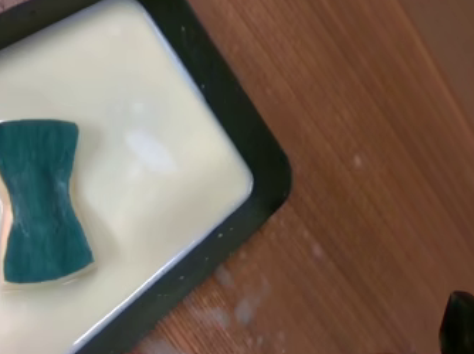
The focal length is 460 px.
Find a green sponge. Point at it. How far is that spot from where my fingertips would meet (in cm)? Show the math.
Where the fingertips would meet: at (208, 318), depth ≈ 9.5 cm
Green sponge: at (33, 142), depth ≈ 24.8 cm
Ahead = object depth - fingertip depth = 24.8 - 9.5 = 15.3 cm
Right of the fingertips ≈ -9.6 cm
Down from the fingertips ≈ -4.1 cm
Distance = √(ahead² + right² + down²) = √(15.3² + (-9.6)² + (-4.1)²) = 18.5 cm
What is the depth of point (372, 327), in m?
0.376
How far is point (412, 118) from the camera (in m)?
0.442
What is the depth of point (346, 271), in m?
0.374
